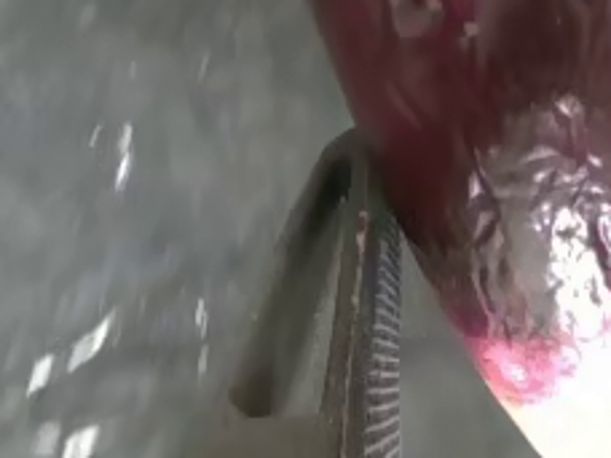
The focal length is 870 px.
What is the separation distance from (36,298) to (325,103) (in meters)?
0.067

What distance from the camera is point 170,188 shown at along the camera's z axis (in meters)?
0.174

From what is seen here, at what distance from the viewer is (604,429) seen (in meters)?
0.118

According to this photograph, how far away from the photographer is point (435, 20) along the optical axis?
8.5 cm

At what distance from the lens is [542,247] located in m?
0.098

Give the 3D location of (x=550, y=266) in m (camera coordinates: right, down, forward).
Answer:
(0.029, 0.005, 0.100)

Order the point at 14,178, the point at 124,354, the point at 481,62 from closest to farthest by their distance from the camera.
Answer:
the point at 481,62 → the point at 14,178 → the point at 124,354

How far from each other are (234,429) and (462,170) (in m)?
0.036

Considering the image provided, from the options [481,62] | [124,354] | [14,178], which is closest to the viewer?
[481,62]

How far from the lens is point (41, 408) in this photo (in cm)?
17.8

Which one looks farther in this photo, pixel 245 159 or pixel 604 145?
pixel 245 159

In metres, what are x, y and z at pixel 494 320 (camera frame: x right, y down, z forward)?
(0.024, 0.011, 0.106)

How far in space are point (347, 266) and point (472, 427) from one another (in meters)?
0.160

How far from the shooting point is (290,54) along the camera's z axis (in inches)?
6.92

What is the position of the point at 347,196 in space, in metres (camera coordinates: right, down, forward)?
(0.005, -0.004, 0.107)

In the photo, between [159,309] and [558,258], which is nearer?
[558,258]

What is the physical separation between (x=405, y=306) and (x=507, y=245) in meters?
0.117

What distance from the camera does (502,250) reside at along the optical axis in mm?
100

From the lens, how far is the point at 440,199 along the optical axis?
0.098 meters

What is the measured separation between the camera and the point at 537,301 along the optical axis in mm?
103

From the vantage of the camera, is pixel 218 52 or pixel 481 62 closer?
pixel 481 62

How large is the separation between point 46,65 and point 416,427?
0.133m

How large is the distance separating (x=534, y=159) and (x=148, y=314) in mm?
108
